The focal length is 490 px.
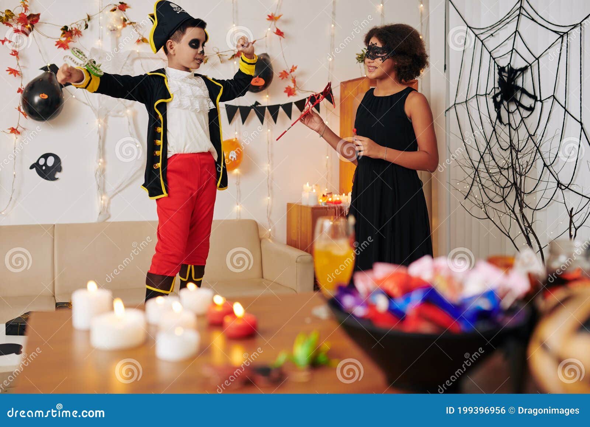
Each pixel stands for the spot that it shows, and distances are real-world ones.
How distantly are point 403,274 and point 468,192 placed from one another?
2.11 meters

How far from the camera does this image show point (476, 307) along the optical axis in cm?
49

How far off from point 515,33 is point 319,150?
160 centimetres

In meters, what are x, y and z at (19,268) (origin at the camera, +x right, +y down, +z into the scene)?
(-1.50, 0.30, 2.67)

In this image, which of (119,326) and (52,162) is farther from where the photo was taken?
(52,162)

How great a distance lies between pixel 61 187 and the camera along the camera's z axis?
2.92 meters

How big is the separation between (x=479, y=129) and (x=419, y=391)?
2.14 metres

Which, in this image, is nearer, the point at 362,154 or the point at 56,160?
the point at 362,154

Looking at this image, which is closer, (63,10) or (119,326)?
(119,326)

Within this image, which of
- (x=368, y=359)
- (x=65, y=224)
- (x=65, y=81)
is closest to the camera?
(x=368, y=359)

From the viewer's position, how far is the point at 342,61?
3543 mm

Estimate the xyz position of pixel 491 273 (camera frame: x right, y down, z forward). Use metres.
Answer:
(0.21, 0.07, 0.53)

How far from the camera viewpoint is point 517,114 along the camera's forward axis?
88.0 inches

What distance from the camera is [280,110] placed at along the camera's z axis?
3354 mm

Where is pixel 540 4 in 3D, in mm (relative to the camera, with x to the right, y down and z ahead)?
(1046, -888, 2088)

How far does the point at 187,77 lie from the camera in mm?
2018

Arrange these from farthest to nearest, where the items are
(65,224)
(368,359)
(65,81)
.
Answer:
(65,224)
(65,81)
(368,359)

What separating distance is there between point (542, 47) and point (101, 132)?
2.39 metres

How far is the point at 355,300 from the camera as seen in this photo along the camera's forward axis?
553mm

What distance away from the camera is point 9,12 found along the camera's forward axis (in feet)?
8.86

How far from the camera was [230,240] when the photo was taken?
307 centimetres

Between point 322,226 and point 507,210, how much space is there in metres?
1.79

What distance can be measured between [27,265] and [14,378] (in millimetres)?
1346
